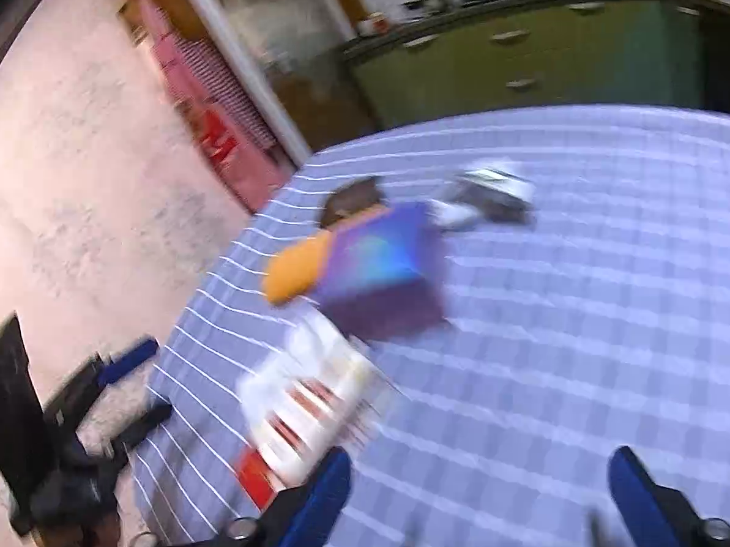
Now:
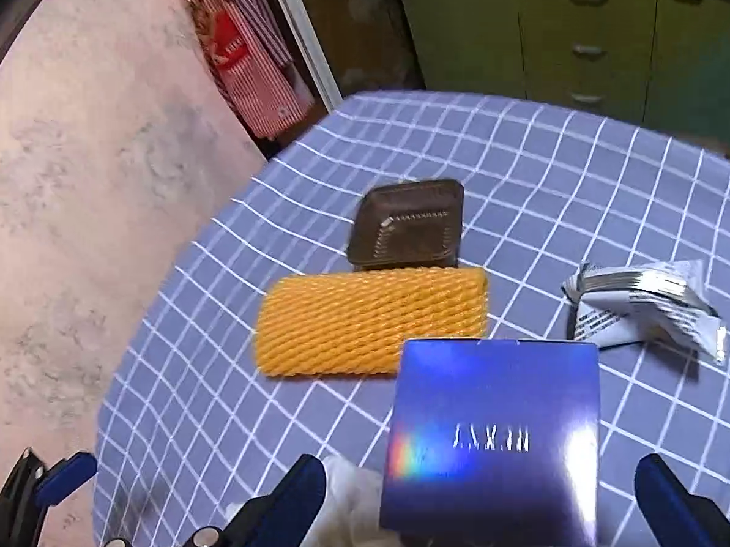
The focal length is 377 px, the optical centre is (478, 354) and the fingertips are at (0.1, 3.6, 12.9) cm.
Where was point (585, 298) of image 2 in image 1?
[444, 199]
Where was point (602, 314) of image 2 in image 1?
[459, 207]
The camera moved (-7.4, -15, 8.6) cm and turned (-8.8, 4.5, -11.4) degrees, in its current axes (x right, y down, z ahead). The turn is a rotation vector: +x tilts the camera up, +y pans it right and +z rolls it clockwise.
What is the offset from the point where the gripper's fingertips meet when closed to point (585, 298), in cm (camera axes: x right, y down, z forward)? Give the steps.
Same point in image 1: (444, 199)
Lens distortion: too large to triangulate
Depth by eye: about 17.7 cm
Right of the camera: about 5.2 cm
Down from the camera: about -2.7 cm
From the fingertips = (right, down, depth) - fingertips = (5.2, -2.7, 17.7) - (0.1, 3.6, 12.9) = (5.1, -6.3, 4.8) cm
Is that point where the fingertips would close? no
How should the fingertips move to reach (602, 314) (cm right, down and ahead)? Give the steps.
Same point in image 1: (459, 207)
Lens distortion: too large to triangulate
Depth by eye: about 18.1 cm
Right of the camera: about 6.2 cm
Down from the camera: about -2.0 cm
From the fingertips = (right, down, depth) - fingertips = (6.2, -2.0, 18.1) - (0.1, 3.6, 12.9) = (6.1, -5.6, 5.2) cm
Is that point where the fingertips would close? no
